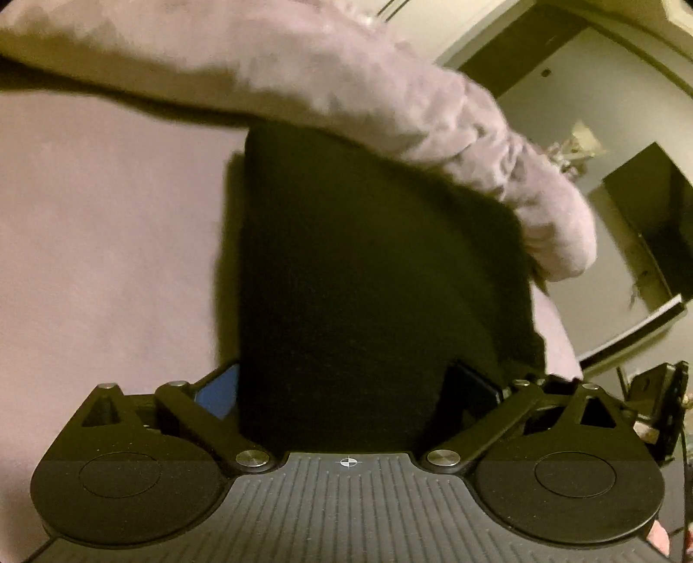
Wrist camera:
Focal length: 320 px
<question>Who's farther from the camera here, the spot at pixel (561,52) or the spot at pixel (213,435)? Reply in plain English.</question>
<answer>My answer is the spot at pixel (561,52).</answer>
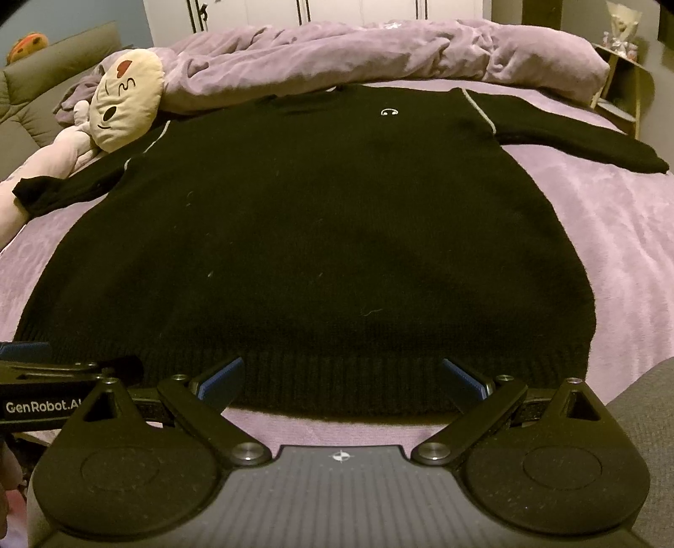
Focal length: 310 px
<question>Who's farther from the camera here, the spot at pixel (458,253) or the spot at pixel (419,71)? Reply in plain English.</question>
<answer>My answer is the spot at pixel (419,71).</answer>
